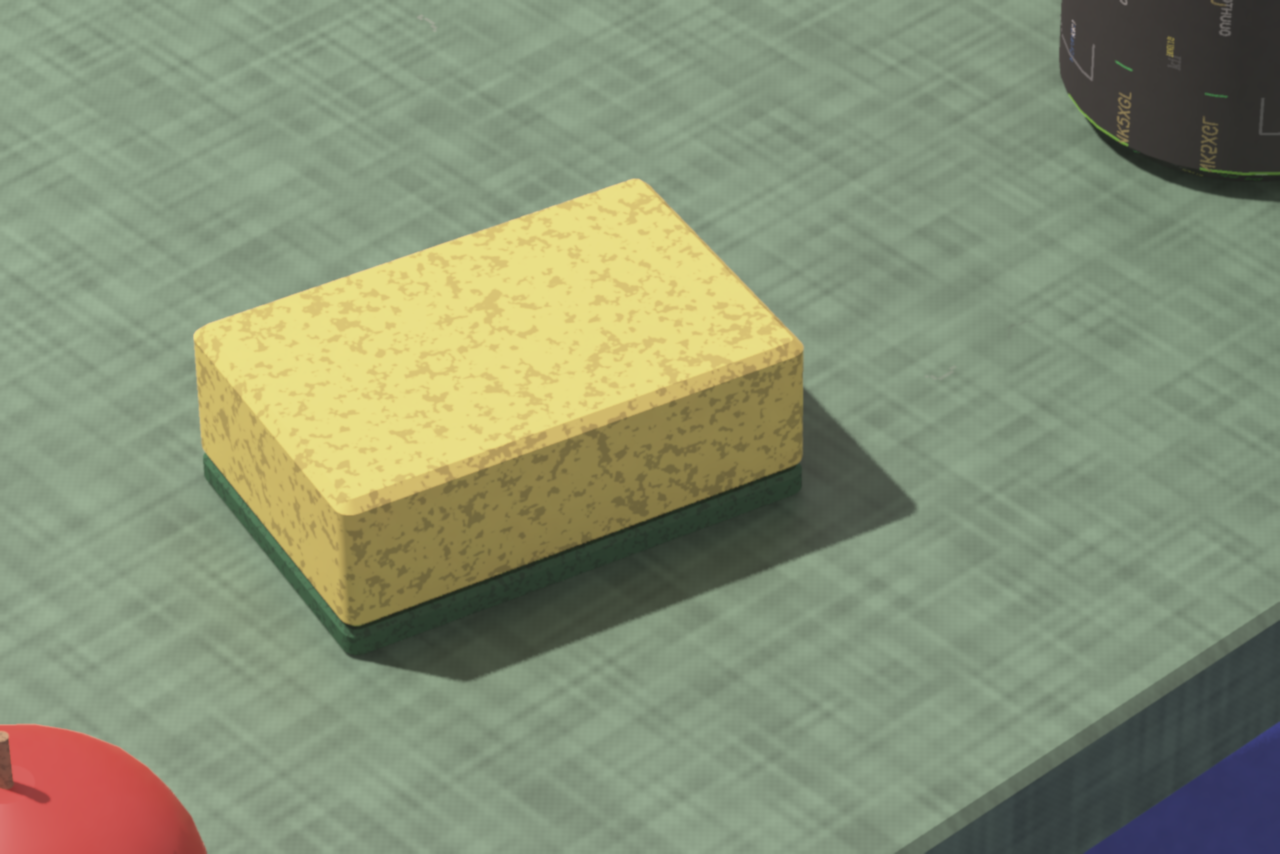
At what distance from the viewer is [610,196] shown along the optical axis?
1.049 m

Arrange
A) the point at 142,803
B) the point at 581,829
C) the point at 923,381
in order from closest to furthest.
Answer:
the point at 142,803, the point at 581,829, the point at 923,381

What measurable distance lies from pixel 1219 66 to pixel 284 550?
212 mm

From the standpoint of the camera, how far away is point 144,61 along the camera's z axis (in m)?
1.147

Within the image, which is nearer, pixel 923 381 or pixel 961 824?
pixel 961 824

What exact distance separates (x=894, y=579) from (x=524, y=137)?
0.507 ft

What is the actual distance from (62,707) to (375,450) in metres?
0.072

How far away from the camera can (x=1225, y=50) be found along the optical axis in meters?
1.085

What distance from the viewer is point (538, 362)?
1010 millimetres

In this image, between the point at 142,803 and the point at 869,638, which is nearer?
the point at 142,803

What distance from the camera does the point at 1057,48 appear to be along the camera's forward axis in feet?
3.765

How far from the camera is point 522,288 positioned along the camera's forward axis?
3.371 feet

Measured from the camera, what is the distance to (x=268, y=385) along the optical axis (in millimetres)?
1006

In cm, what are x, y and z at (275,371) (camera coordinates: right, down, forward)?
(-6.6, -1.0, 100.9)

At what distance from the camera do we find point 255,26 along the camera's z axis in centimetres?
115.6

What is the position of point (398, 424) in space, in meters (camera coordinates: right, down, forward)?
(-0.043, 0.000, 0.997)

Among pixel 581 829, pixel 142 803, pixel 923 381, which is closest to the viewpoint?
pixel 142 803

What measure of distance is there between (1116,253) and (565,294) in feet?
0.414

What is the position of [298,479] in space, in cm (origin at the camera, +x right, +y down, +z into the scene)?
(-6.0, 0.9, 99.3)

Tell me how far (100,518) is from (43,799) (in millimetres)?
152

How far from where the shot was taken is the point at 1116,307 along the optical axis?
1.079m

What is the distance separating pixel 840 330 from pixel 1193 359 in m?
0.068
